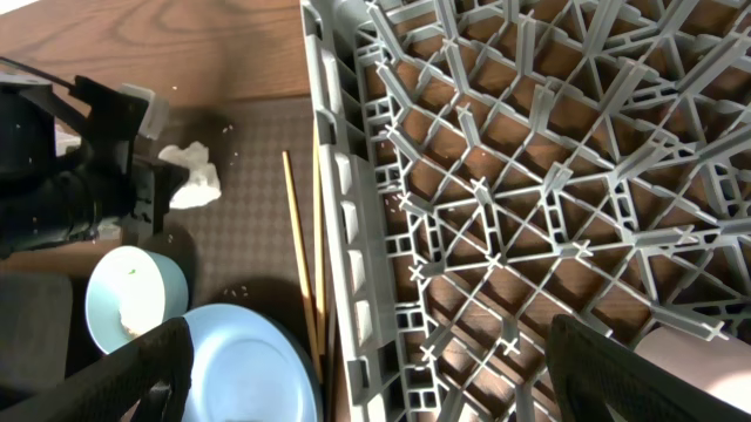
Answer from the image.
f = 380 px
Align with the grey rack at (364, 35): left or right?
Answer: Left
Robot self-check: advance 0.8 meters in gripper direction; still short of the grey rack?
Answer: No
In the photo, does the light blue cup at (129, 263) appear to the left of the hand?
Answer: Yes
